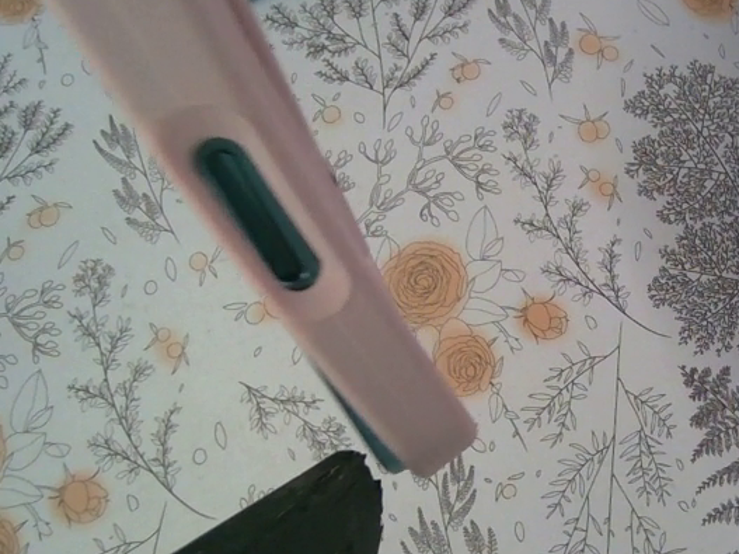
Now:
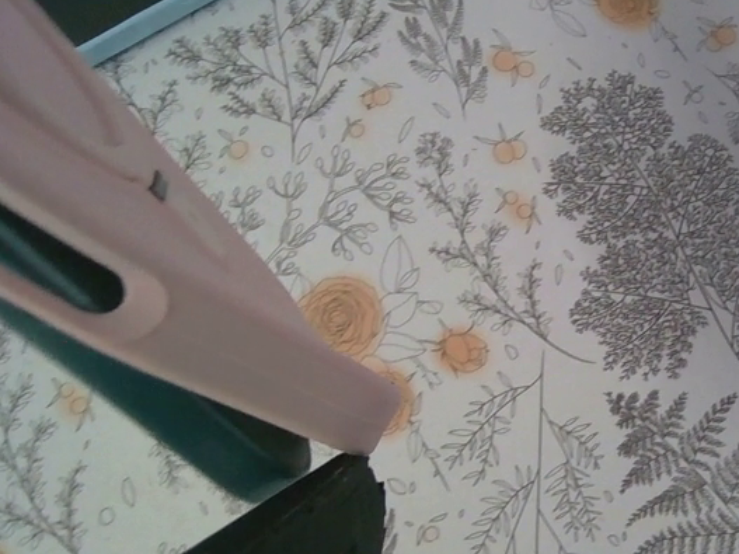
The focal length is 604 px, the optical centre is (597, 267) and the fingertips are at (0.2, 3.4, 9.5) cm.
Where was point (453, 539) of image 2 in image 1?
[530, 497]
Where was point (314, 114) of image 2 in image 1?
[405, 84]
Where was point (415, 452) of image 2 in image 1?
[495, 412]
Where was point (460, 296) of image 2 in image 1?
[543, 267]
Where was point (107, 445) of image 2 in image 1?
[200, 389]
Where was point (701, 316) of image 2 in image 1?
out of view
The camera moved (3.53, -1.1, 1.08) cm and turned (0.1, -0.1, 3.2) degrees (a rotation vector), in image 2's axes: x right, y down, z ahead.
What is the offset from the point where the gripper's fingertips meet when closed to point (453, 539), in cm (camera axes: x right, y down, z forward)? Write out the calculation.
Same point in image 1: (530, 497)
Lens distortion: small
With the camera's turn undone = (530, 497) rotated by (-0.1, 0.1, -3.2) degrees = (544, 502)
Shift in x = 544 - 453 = 91 px
Pixels from centre = 544 - 597 = -53 px
Depth = (focal length · move right - pixels from centre · move ahead) / shift = (604 · 3.53 - (-53) · 1.08) / 91 = (2132.12 - (-57.24)) / 91 = 2189.36 / 91 = 24.1 cm
Right of the camera = (x - centre x) · depth / focal length = (453 - 597) · 24.1 / 604 = -5.7 cm
Down from the camera = (y - centre y) · depth / focal length = (539 - 267) · 24.1 / 604 = 10.9 cm
From the fingertips = (right, down, depth) - fingertips = (-5.7, 10.9, 24.1) - (0.2, 3.4, 9.5) = (-5.9, 7.5, 14.6) cm
Between the fingers? no
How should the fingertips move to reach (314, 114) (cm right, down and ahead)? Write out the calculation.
Same point in image 1: (405, 84)
Lens distortion: small
With the camera's turn undone = (405, 84) rotated by (-0.1, 0.1, -3.2) degrees = (396, 96)
Shift in x = 396 - 314 = 82 px
Pixels from centre = 396 - 597 = -201 px
Depth = (focal length · move right - pixels from centre · move ahead) / shift = (604 · 3.53 - (-201) · 1.08) / 82 = (2132.12 - (-217.08)) / 82 = 2349.2 / 82 = 28.6 cm
Right of the camera = (x - centre x) · depth / focal length = (314 - 597) · 28.6 / 604 = -13.4 cm
Down from the camera = (y - centre y) · depth / focal length = (114 - 267) · 28.6 / 604 = -7.2 cm
From the fingertips = (right, down, depth) - fingertips = (-13.4, -7.2, 28.6) - (0.2, 3.4, 9.5) = (-13.6, -10.6, 19.1) cm
Between the fingers? no
